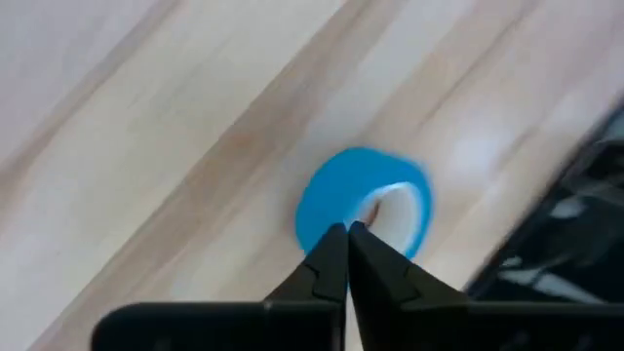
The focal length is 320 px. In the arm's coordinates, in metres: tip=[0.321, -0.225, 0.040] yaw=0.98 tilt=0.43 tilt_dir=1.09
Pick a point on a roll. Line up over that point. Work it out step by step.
Roll: at (363, 204)
Going straight down, the gripper lands at: (297, 194)
Offset right in the picture ≈ 0.017 m
Offset up in the picture ≈ 0.003 m
Picture right, in the arm's axes = (cos(yaw), sin(yaw)) = (cos(0.98), sin(0.98)) = (0.557, 0.830)
Picture up, in the arm's axes = (-sin(yaw), cos(yaw)) = (-0.830, 0.557)
Move = offset right * picture right + offset up * picture up = 0.017 * (0.557, 0.830) + 0.003 * (-0.830, 0.557) = (0.007, 0.016) m
Target = tip + move = (0.321, -0.225) + (0.007, 0.016) = (0.328, -0.209) m
Distance to move = sqrt(0.007^2 + 0.016^2) = 0.017 m
Already lined up (within 0.02 m)? 0.017 < 0.02, so yes
